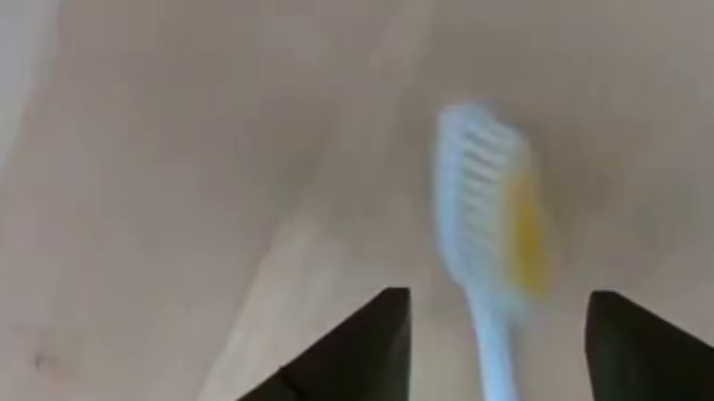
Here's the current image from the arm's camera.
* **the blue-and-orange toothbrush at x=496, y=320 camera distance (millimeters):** 119
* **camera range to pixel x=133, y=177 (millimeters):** 122
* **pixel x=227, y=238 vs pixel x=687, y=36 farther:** pixel x=227, y=238
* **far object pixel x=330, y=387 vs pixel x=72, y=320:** pixel x=72, y=320
